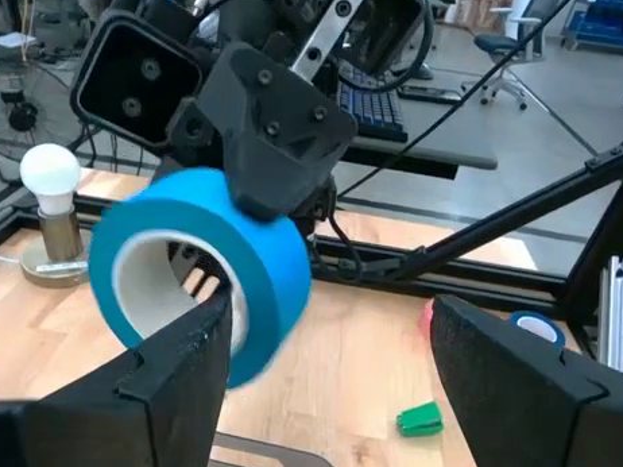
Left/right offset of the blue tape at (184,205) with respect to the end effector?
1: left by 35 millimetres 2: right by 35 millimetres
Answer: 1
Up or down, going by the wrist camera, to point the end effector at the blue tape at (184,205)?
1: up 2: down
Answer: 1
